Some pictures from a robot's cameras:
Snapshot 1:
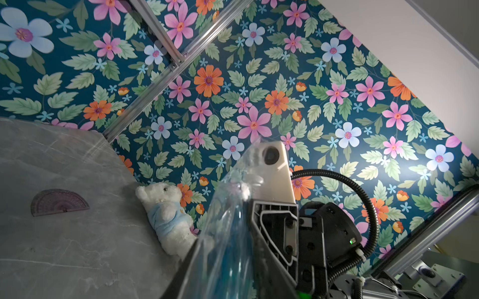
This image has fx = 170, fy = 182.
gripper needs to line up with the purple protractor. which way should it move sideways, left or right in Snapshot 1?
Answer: left
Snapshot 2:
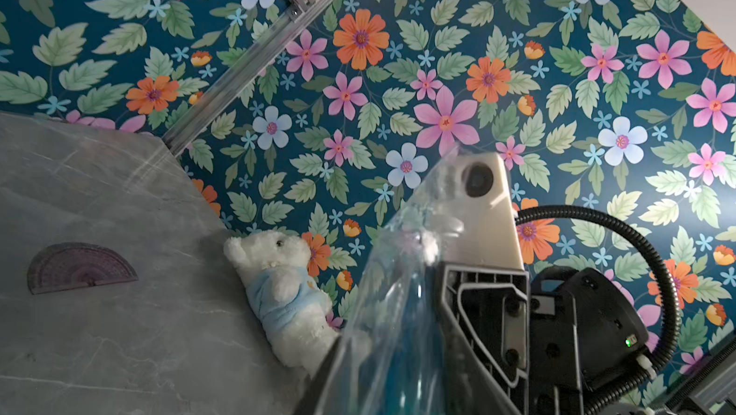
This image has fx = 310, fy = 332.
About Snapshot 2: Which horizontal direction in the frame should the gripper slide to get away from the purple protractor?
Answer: right
